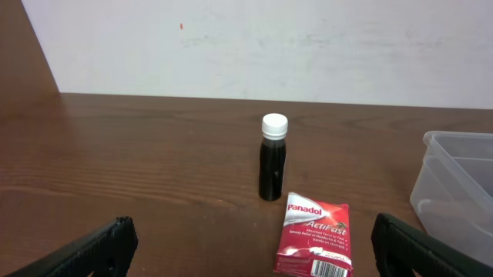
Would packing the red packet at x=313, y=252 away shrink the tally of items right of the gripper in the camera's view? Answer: yes
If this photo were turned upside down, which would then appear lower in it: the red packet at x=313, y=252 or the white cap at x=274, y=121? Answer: the white cap
